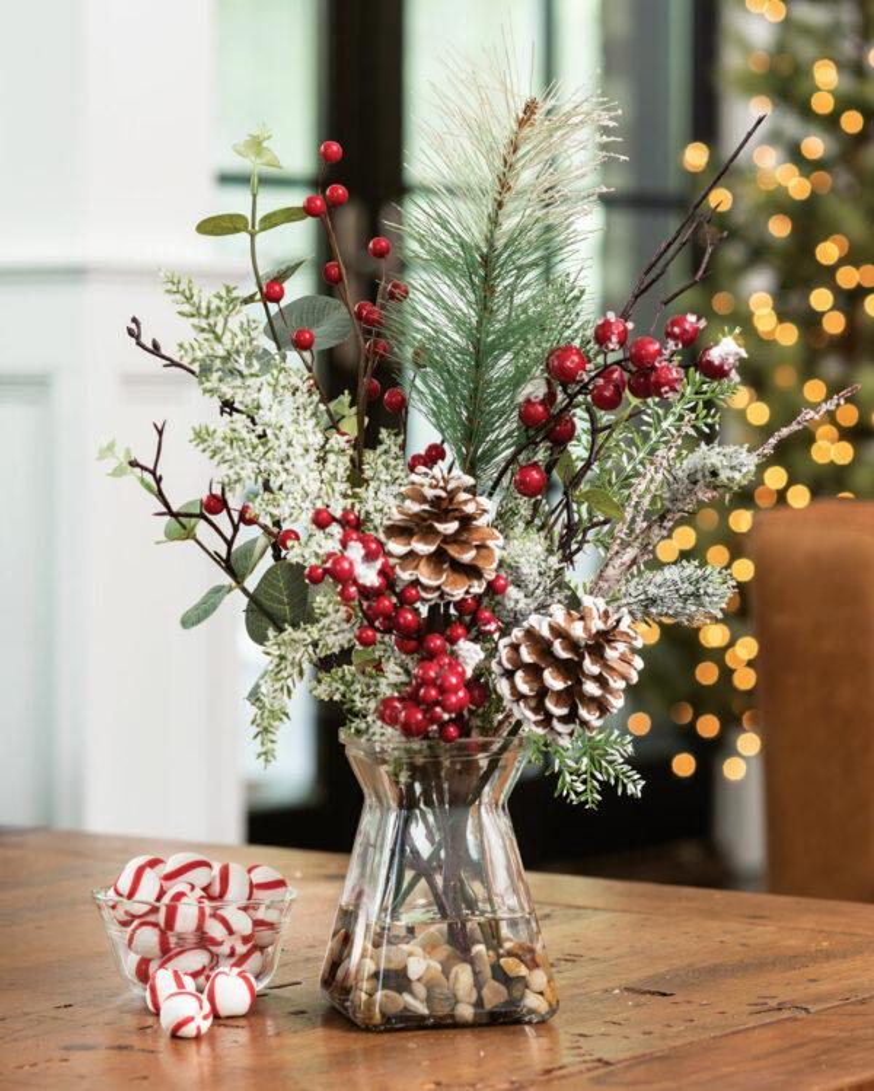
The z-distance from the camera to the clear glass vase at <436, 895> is 164 cm.
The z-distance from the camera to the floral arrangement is 165 cm.
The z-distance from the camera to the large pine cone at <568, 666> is 158 cm.
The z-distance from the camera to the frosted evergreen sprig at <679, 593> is 165 cm.
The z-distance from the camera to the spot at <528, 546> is 163 cm.
